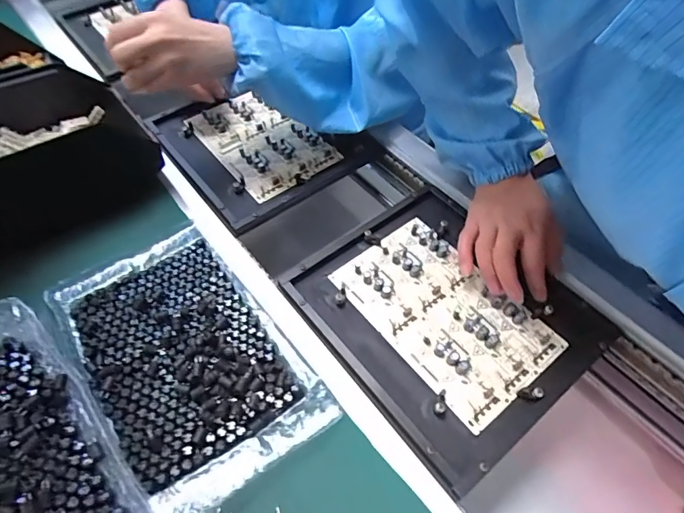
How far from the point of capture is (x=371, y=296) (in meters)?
0.461

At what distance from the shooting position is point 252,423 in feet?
1.213

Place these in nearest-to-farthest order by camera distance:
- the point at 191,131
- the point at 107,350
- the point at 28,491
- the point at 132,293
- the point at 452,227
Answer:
the point at 28,491
the point at 107,350
the point at 132,293
the point at 452,227
the point at 191,131

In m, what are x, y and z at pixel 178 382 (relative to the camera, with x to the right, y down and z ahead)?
(-0.145, 0.111, 0.382)

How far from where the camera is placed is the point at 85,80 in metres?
0.545

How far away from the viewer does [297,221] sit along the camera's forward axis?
65.7cm

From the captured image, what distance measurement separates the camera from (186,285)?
447 millimetres

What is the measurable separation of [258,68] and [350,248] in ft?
0.700

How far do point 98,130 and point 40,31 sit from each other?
75.8cm

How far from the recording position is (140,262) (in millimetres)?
464

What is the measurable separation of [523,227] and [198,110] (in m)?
0.481

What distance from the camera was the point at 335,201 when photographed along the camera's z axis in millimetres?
668

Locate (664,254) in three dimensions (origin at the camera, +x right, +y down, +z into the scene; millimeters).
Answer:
(211, -1, 291)

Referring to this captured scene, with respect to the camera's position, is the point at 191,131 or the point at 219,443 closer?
the point at 219,443

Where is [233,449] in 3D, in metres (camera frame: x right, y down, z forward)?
(-0.089, 0.159, 0.358)

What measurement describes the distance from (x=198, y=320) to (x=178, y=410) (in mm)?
87

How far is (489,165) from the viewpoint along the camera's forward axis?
1.572ft

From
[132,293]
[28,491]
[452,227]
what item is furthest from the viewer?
[452,227]

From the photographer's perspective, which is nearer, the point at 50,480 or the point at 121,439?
the point at 50,480

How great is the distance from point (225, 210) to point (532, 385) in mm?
378

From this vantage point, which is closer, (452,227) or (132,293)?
(132,293)

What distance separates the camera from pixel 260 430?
36.9cm

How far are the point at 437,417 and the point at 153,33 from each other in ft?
1.462
